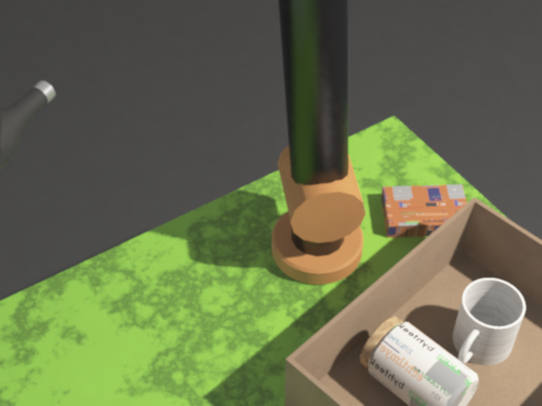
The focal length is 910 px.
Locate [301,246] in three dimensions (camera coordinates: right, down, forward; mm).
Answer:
(47, 66, 1387)

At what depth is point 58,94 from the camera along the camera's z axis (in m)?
2.822

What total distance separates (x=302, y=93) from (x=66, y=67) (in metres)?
1.912

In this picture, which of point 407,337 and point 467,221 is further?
point 467,221

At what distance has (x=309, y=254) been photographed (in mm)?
1390

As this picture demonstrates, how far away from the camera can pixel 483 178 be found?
258.1 cm

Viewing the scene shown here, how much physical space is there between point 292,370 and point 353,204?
258 mm

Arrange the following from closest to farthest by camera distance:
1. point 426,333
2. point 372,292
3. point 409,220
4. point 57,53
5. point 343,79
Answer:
point 343,79, point 372,292, point 426,333, point 409,220, point 57,53

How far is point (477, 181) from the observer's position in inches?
101.26

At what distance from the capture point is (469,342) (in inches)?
48.54

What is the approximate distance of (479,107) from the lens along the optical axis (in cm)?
278.1

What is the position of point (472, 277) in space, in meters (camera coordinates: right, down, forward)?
(0.311, 0.114, 1.404)

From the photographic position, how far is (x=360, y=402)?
1258mm

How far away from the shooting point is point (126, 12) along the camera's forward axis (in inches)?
122.31

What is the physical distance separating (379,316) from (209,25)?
192.9 centimetres

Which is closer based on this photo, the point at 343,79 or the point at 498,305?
the point at 343,79

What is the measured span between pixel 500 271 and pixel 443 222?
0.118 meters
